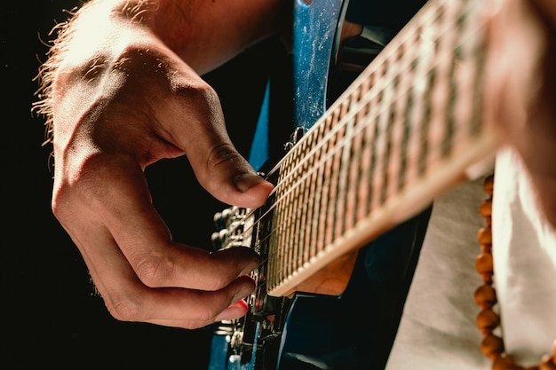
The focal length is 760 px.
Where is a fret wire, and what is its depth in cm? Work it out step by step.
Pixel: (364, 154)
Edge pixels: (359, 220), (371, 74)
Size in the image = sqrt((371 - 359)^2 + (220 - 74)^2) = 146 px
True size ≈ 5.0 cm
Depth = focal length * true size / size in the image = 760 * 5.0 / 146 = 26.0 cm
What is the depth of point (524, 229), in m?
0.311
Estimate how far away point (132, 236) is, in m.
0.382
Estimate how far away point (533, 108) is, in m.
0.223
